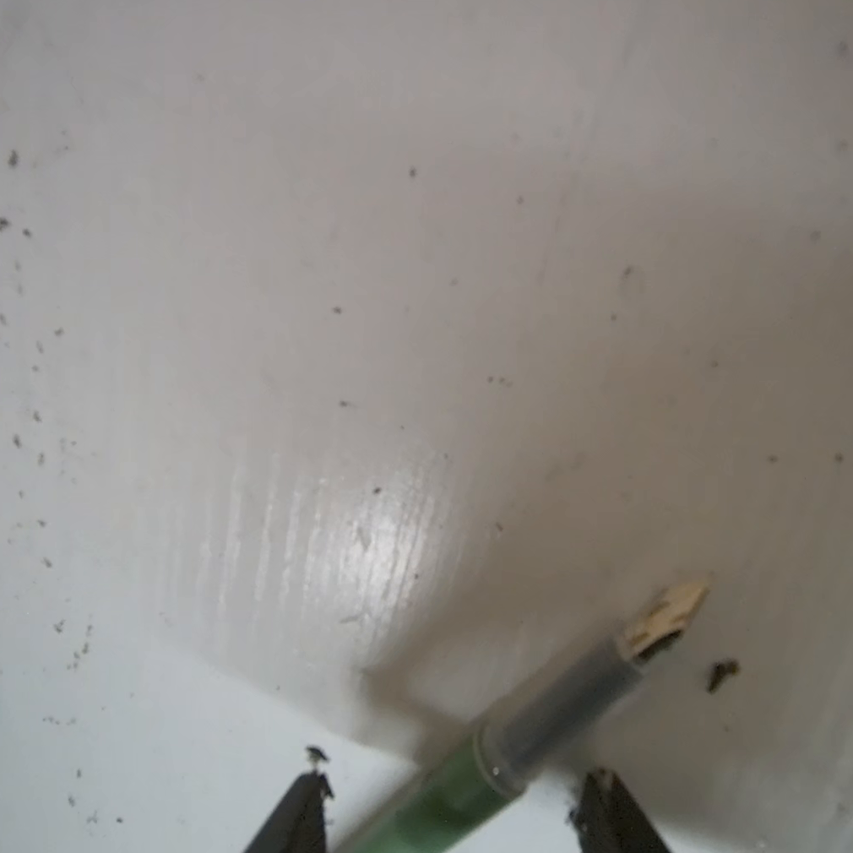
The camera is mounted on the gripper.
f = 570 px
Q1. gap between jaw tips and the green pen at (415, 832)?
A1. roughly 0.018 m

